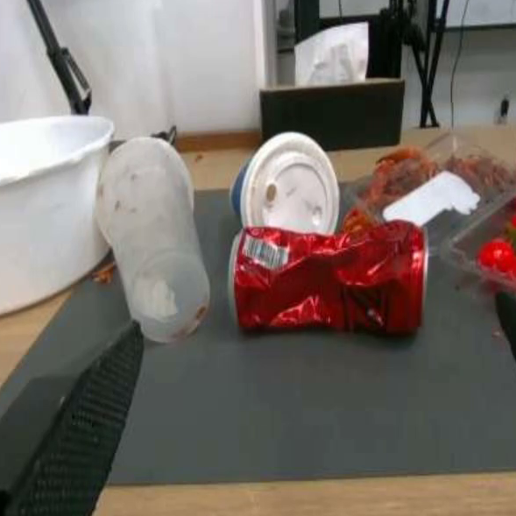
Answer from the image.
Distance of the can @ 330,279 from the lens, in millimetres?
296
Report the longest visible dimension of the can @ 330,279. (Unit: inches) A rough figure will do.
5
